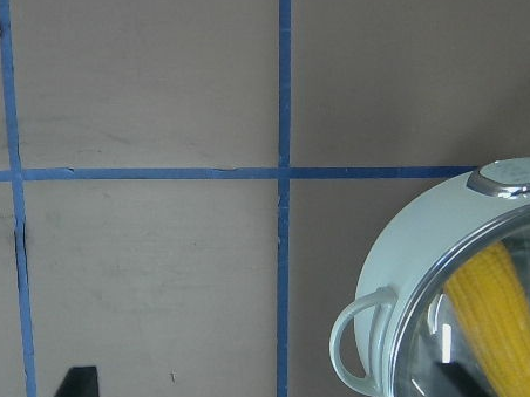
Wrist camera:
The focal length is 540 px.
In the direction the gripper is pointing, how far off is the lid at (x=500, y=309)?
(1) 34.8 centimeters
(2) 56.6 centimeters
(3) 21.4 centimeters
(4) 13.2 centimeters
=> (3) 21.4 centimeters
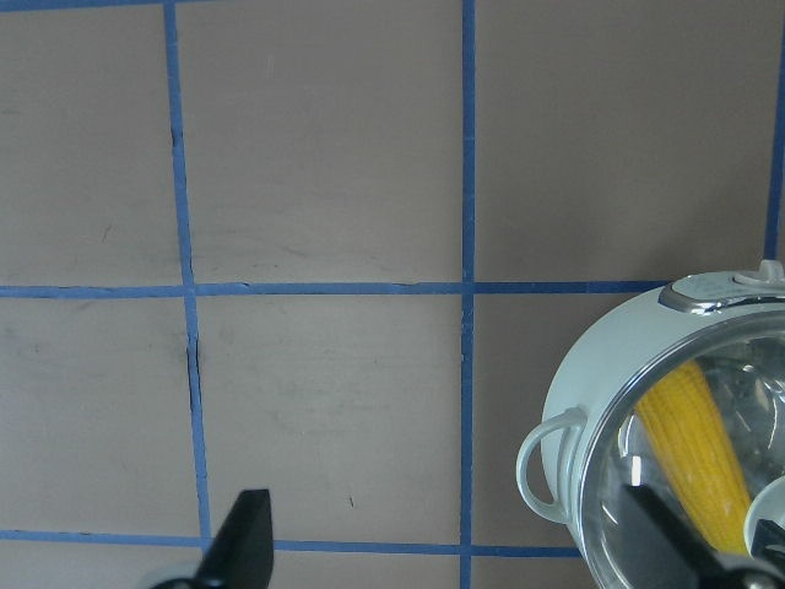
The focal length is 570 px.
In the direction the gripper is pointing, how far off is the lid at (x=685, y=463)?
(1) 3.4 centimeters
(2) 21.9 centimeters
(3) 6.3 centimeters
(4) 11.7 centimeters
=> (2) 21.9 centimeters
